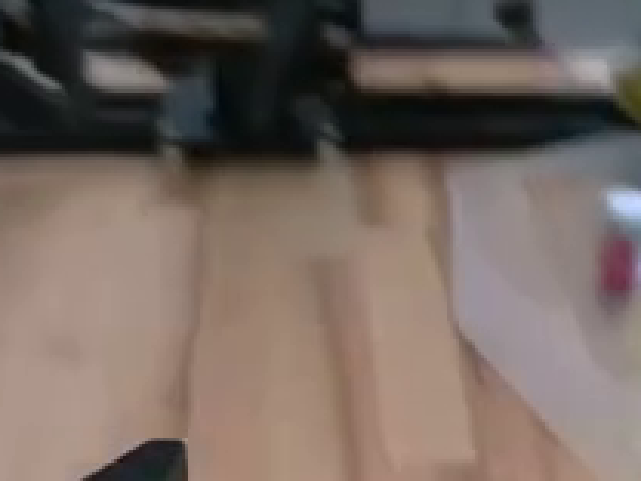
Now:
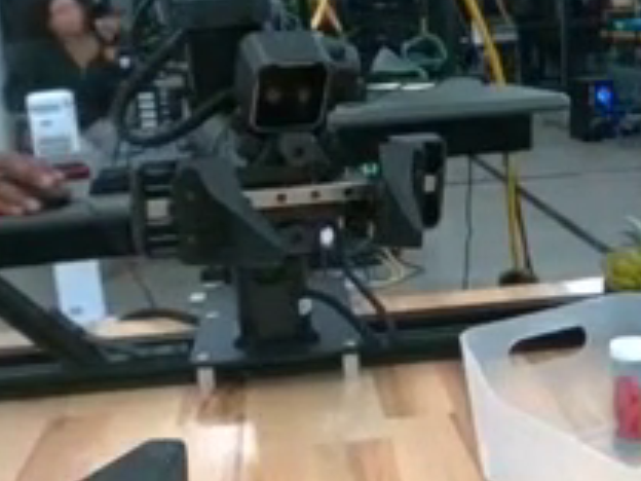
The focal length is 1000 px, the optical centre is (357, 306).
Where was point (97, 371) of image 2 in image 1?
[51, 133]
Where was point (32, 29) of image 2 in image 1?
out of view
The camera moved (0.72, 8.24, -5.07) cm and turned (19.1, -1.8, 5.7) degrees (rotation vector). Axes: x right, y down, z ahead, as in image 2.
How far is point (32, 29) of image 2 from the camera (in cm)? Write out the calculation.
In image 1: out of view, so can't triangulate
Depth by eye ≈ 461.5 cm
